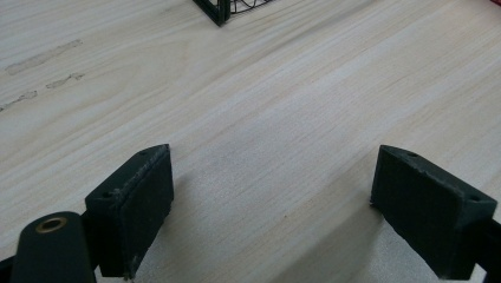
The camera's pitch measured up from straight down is 28°.
